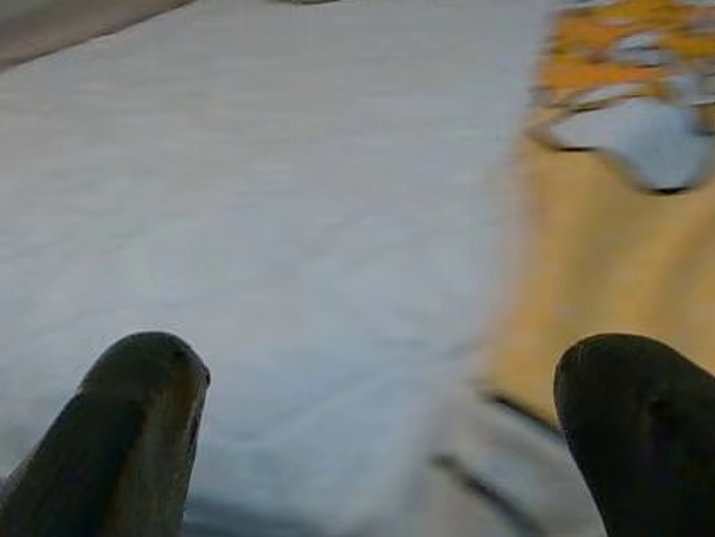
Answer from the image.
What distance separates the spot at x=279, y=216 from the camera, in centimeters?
approximately 52.3 centimeters
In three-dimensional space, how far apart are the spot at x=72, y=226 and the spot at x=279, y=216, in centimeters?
approximately 17.2 centimeters
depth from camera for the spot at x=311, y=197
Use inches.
approximately 21.5 inches
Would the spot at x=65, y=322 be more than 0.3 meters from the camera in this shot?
yes
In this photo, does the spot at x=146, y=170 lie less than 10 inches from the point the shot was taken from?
no
